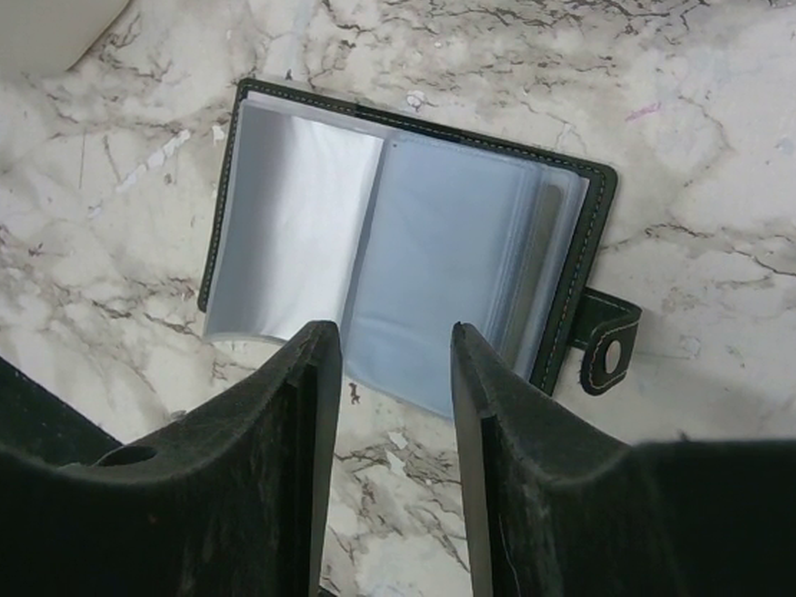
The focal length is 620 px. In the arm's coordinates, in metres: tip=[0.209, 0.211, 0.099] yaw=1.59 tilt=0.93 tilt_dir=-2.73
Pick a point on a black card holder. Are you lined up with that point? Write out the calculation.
Black card holder: at (591, 317)
Where the gripper would land, going straight down: (495, 304)
Offset right in the image ≈ 0.029 m
Offset up in the image ≈ -0.005 m
Image right, in the arm's axes = (cos(yaw), sin(yaw)) = (cos(1.59), sin(1.59)) = (-0.019, 1.000)
Image up, in the arm's axes = (-sin(yaw), cos(yaw)) = (-1.000, -0.019)
Move = offset right × image right + offset up × image up = 0.029 × (-0.019, 1.000) + (-0.005) × (-1.000, -0.019) = (0.004, 0.029) m
Target = tip + move = (0.209, 0.211) + (0.004, 0.029) = (0.213, 0.240) m
Distance to move = √(0.004² + 0.029²) = 0.029 m
Lined up (within 0.02 m)? 0.029 ≥ 0.02, so no
